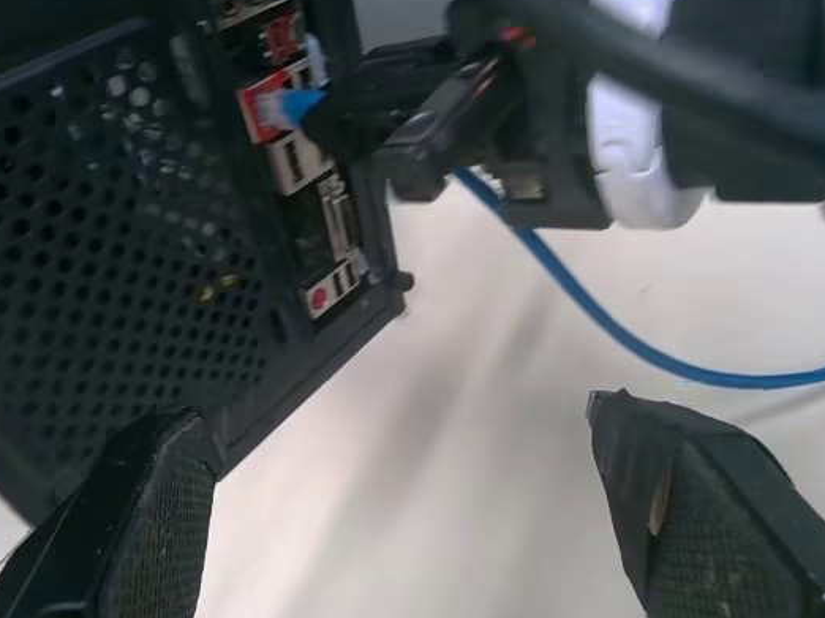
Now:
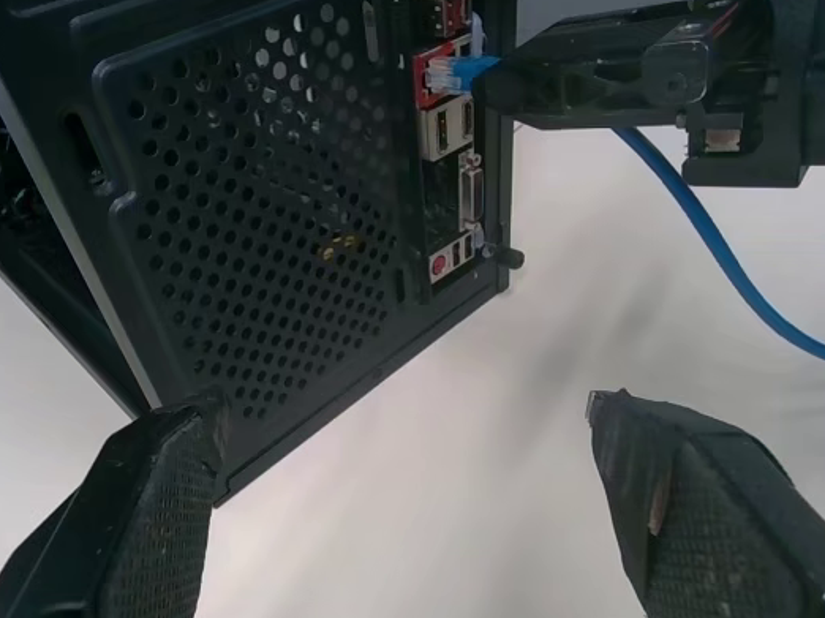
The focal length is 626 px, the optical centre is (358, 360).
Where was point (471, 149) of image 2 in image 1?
[333, 175]
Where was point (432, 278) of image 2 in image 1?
[313, 314]
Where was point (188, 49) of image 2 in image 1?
out of view
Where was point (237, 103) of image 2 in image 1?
[32, 168]
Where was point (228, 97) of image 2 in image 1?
[16, 165]
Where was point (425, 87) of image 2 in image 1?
[261, 122]
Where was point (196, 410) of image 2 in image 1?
on the gripper
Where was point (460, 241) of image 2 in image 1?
[340, 270]
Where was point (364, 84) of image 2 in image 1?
[187, 129]
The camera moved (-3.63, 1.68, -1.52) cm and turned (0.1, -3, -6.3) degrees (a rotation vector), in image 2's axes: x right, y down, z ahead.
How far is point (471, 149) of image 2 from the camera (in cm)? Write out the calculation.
Match in image 1: (333, 175)
Lens distortion: small
Corrected for the turn = (333, 175) rotated by (-0.1, 3, 6.3) degrees = (386, 176)
Disparity in x = 386 - 471 = -85 px
Pixels from centre = 386 - 358 = 28 px
Depth = (focal length · move right - pixels from centre · move ahead) / disparity = (626 · (-3.63) - 28 · (-1.52)) / (-85) = (-2272.38 - (-42.56)) / (-85) = -2229.82 / (-85) = 26.2 cm
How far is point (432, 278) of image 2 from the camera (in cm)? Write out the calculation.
Match in image 1: (313, 314)
Lens distortion: small
Corrected for the turn = (313, 314) rotated by (-0.1, 3, 6.3) degrees = (351, 312)
Disparity in x = 351 - 432 = -81 px
Pixels from centre = 351 - 358 = -7 px
Depth = (focal length · move right - pixels from centre · move ahead) / disparity = (626 · (-3.63) - (-7) · (-1.52)) / (-81) = (-2272.38 - 10.64) / (-81) = -2283.02 / (-81) = 28.2 cm
